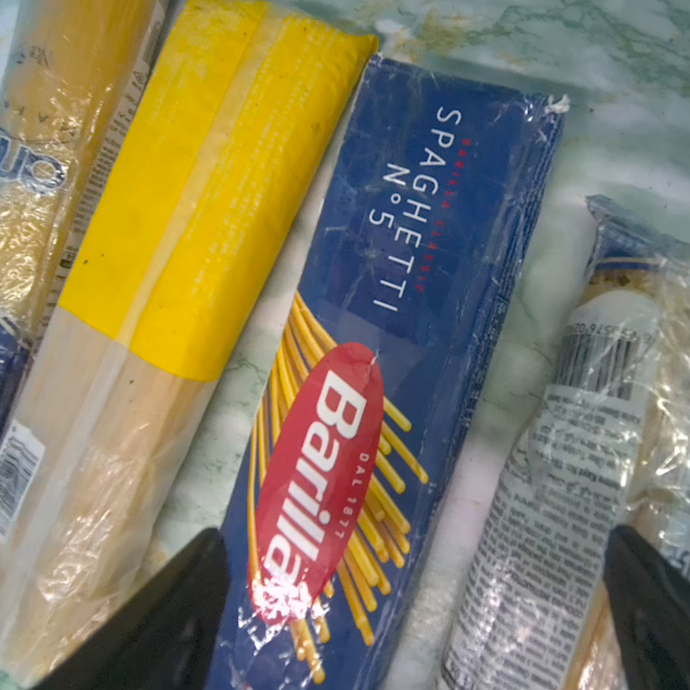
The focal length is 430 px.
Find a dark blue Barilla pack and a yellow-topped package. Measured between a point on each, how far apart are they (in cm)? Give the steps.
Dark blue Barilla pack: at (446, 152), depth ≈ 14.8 cm
Yellow-topped package: at (256, 73), depth ≈ 17.4 cm
Difference in the image plane ≈ 8.3 cm
Depth difference = 17.4 - 14.8 = 2.6 cm
Distance = sqrt(difference in the image plane^2 + depth difference^2) = sqrt(8.3^2 + 2.6^2) = 8.7 cm
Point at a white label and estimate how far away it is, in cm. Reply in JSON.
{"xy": [18, 460], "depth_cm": 16.4}
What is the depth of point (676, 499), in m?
0.12
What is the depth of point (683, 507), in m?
0.12
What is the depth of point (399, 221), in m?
0.15
